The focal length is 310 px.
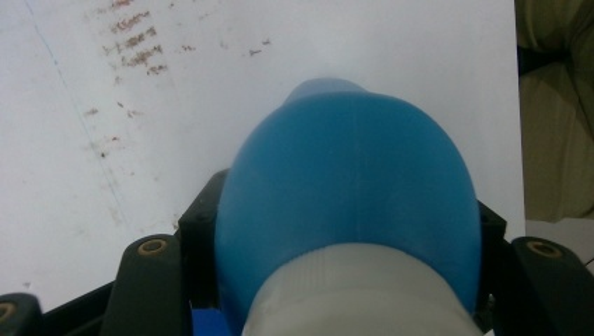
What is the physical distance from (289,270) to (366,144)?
0.031 meters

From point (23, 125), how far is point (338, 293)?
0.273m

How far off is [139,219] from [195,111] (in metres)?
0.098

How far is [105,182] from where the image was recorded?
0.752ft

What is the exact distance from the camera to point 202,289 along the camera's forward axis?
0.081m

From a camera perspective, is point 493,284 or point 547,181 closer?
point 493,284

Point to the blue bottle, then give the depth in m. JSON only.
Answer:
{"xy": [350, 203], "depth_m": 0.065}

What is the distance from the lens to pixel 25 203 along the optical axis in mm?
238

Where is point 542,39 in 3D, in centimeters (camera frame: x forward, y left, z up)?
(31.2, -25.4, 13.3)

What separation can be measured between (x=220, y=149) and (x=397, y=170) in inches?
6.65

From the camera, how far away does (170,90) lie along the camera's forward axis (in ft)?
0.679

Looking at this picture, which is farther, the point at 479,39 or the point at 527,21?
the point at 527,21

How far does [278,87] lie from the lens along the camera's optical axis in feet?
0.663

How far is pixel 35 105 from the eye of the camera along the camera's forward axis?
216 millimetres

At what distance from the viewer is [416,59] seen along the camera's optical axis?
19.2 cm

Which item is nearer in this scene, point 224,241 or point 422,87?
point 224,241

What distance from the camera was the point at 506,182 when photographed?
0.210 meters

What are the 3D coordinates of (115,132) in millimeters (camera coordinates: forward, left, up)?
(218, 131, 26)
